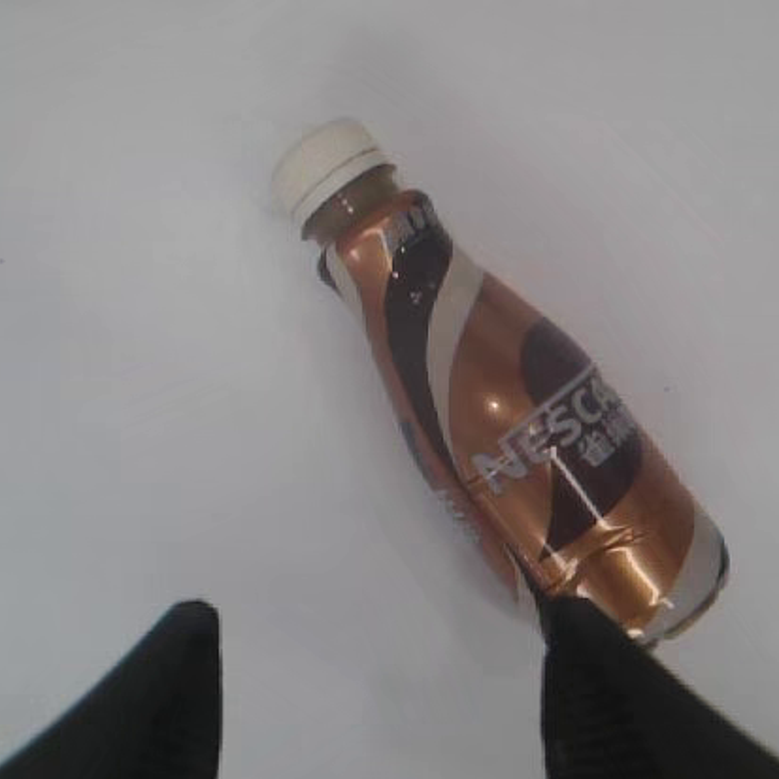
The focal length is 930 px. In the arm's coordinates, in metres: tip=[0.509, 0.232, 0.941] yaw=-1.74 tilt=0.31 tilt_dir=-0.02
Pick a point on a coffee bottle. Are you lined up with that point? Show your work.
Coffee bottle: pixel (527, 444)
Going straight down, the gripper lands at: (399, 490)
Error right in the picture ≈ 0.033 m
Error up in the picture ≈ 0.020 m
Picture right, in the arm's axes = (cos(yaw), sin(yaw)) = (cos(-1.74), sin(-1.74)) = (-0.168, -0.986)
Picture up, in the arm's axes = (-sin(yaw), cos(yaw)) = (0.986, -0.168)
Move = error right × picture right + error up × picture up = 0.033 × (-0.168, -0.986) + 0.020 × (0.986, -0.168) = (0.014, -0.036) m
Target = tip + move = (0.509, 0.232) + (0.014, -0.036) = (0.523, 0.196) m
Distance to move = √(0.014² + (-0.036)²) = 0.039 m
Lined up (within 0.02 m)? 0.039 ≥ 0.02, so no
